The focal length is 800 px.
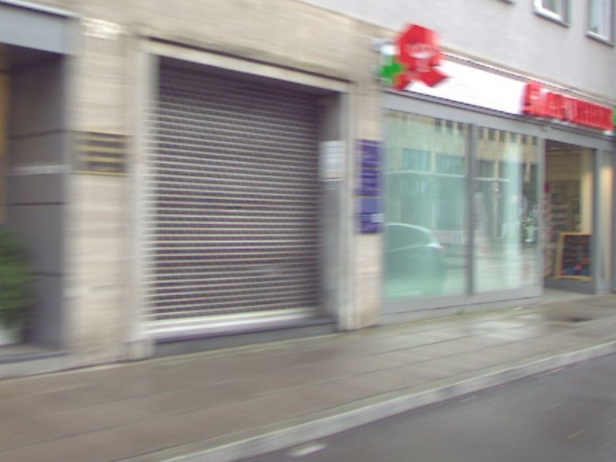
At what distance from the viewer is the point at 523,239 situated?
1374 cm

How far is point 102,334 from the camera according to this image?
265 inches

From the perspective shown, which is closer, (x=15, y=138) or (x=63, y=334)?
(x=63, y=334)

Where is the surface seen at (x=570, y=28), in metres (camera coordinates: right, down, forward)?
(4.25, -3.26, 14.49)

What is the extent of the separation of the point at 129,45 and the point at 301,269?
400 cm

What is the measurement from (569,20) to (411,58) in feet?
19.1

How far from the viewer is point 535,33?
531 inches

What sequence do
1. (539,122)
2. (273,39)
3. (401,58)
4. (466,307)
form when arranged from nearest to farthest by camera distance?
1. (273,39)
2. (401,58)
3. (466,307)
4. (539,122)

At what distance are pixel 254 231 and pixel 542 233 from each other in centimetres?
909

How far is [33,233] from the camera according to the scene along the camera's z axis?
6.84 metres

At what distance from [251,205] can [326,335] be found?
2.24 m

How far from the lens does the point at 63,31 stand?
6.41m

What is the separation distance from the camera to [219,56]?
782 cm

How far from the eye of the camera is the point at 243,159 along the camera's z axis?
28.4 ft

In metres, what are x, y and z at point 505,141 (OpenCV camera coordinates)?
(2.97, -1.34, 13.30)

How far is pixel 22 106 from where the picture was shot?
6.99 meters

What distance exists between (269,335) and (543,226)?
9.29 metres

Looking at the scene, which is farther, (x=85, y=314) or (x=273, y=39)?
(x=273, y=39)

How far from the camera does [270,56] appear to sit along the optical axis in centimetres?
838

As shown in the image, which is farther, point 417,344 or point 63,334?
point 417,344

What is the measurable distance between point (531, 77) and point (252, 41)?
637 centimetres

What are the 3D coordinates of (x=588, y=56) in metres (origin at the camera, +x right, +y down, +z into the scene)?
(4.75, -2.93, 15.20)

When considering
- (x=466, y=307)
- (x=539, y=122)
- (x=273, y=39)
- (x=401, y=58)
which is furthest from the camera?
(x=539, y=122)
